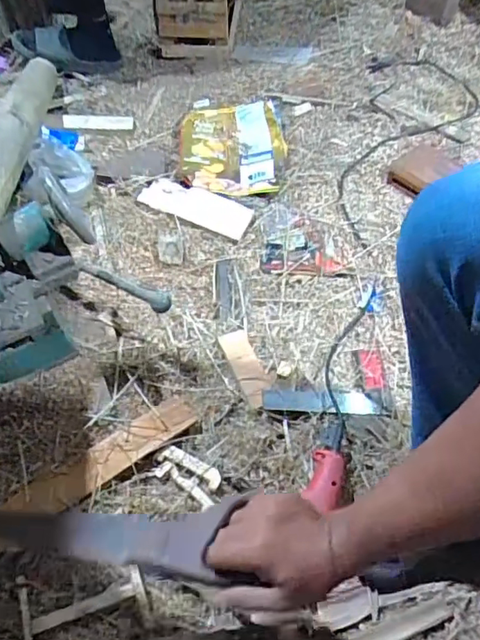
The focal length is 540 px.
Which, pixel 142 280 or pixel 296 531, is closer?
pixel 296 531

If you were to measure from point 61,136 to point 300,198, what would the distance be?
1.675ft

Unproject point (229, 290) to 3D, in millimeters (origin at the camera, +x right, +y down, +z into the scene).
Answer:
(-19, -53, 966)

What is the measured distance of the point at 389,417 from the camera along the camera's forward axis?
2.689ft

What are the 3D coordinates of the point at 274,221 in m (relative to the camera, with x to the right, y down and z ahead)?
(0.068, -0.194, 1.069)

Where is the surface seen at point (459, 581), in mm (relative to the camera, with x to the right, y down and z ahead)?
(285, 339, 717)

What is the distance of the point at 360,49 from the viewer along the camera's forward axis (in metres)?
1.42

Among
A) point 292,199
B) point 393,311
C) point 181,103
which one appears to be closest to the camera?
point 393,311

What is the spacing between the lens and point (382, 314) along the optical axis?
0.95 metres

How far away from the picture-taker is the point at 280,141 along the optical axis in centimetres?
120.8

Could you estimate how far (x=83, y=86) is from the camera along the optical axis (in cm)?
137.8

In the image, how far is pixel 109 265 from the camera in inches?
39.20

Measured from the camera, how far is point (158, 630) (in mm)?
648

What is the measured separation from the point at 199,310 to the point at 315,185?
39.8 cm

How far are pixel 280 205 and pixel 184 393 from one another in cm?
46.0

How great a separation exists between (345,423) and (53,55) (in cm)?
120.1

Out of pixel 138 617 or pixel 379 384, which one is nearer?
pixel 138 617

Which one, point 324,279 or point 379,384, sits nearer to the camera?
point 379,384

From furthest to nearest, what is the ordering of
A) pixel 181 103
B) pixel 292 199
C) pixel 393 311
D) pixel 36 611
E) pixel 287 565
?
pixel 181 103 → pixel 292 199 → pixel 393 311 → pixel 36 611 → pixel 287 565

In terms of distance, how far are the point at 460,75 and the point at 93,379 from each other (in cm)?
115.5

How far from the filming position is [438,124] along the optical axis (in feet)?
4.04

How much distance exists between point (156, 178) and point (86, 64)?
532 millimetres

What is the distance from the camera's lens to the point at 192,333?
907 mm
